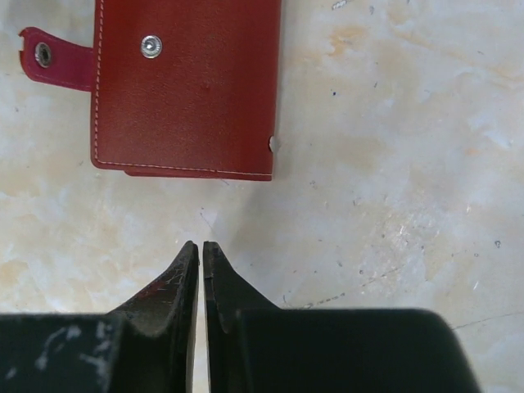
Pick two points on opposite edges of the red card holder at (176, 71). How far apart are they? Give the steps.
Actual size ≈ 9.8 cm
Edge pixels: (42, 82), (276, 90)
Size in the image = sqrt((276 - 42)^2 + (90 - 82)^2) = 234 px
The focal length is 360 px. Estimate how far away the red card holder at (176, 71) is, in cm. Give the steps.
Depth = focal length * actual size / size in the image = 360 * 9.8 / 234 = 15.1 cm
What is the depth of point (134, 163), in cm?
14.9
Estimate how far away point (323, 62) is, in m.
0.152
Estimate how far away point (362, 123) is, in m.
0.151
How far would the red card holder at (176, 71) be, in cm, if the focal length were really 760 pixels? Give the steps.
Depth = focal length * actual size / size in the image = 760 * 9.8 / 234 = 31.8 cm
